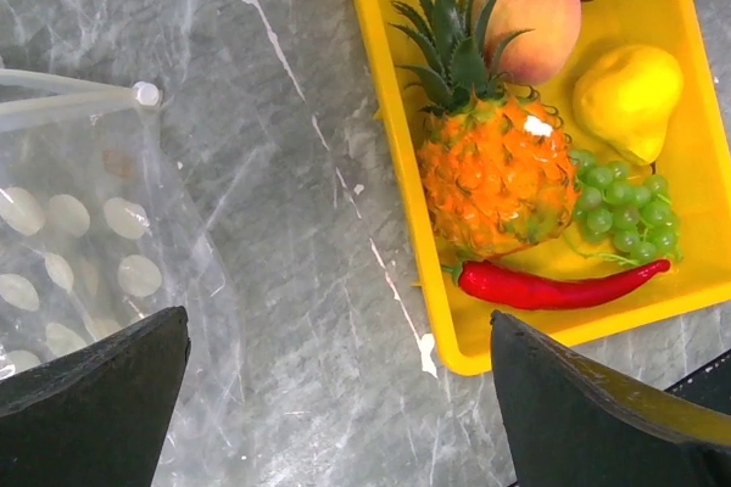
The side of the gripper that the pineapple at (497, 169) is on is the right.
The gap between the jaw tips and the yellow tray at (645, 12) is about forty centimetres.
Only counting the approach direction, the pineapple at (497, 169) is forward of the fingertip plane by fifteen centimetres.
